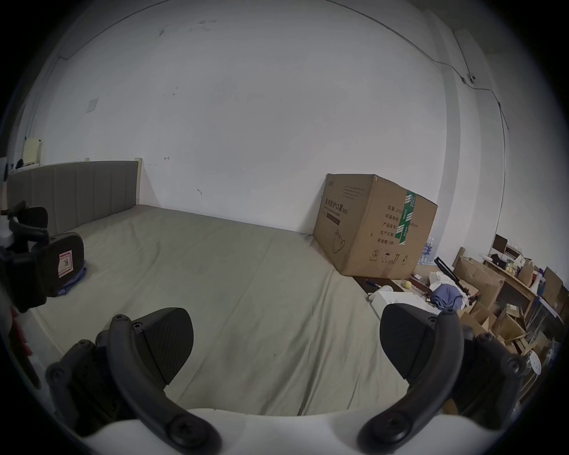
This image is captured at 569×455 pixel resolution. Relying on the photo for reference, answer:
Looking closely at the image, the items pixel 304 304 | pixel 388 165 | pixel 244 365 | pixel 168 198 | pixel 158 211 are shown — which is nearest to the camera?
pixel 244 365

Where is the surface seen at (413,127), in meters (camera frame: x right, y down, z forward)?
(1.295, -1.006, 1.155)

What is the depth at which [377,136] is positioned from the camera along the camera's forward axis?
116.3 cm

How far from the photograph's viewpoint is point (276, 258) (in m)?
0.79

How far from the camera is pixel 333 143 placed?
1160mm

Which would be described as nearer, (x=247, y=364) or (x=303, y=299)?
(x=247, y=364)

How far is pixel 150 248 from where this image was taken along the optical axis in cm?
56.1

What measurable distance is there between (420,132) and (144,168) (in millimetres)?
2608

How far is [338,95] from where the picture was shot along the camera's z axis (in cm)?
103.7

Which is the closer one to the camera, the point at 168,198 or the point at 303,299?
the point at 303,299

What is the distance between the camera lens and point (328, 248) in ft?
3.28

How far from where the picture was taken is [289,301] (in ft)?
1.67

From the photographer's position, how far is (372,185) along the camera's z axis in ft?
2.15

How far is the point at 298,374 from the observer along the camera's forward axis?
26.6 cm

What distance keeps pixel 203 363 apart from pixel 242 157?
1.19 meters

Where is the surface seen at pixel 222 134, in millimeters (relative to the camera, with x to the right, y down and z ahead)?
(-448, -679, 1057)

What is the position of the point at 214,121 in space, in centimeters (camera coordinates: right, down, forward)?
(-51.5, -78.6, 101.6)

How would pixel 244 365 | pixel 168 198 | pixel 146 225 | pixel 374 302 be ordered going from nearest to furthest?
1. pixel 244 365
2. pixel 374 302
3. pixel 146 225
4. pixel 168 198

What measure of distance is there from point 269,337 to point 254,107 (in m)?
1.34

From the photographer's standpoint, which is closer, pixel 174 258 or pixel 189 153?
pixel 174 258

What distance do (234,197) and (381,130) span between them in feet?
4.45

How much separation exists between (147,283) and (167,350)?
508 mm

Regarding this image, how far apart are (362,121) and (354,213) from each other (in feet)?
3.07
